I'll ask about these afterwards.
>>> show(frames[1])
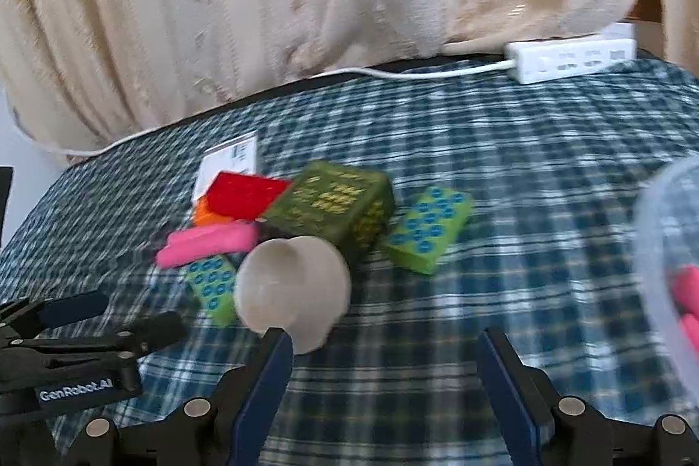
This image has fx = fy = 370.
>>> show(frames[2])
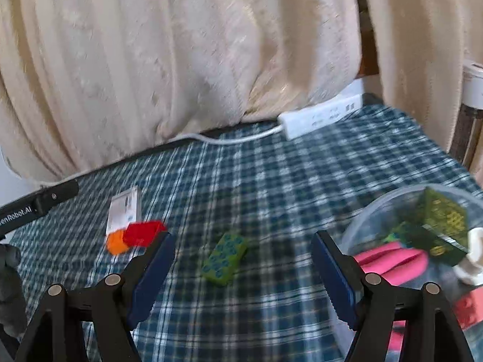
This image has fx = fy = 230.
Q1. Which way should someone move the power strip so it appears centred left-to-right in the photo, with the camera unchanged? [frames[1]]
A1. left

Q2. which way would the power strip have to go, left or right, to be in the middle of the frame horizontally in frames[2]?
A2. left

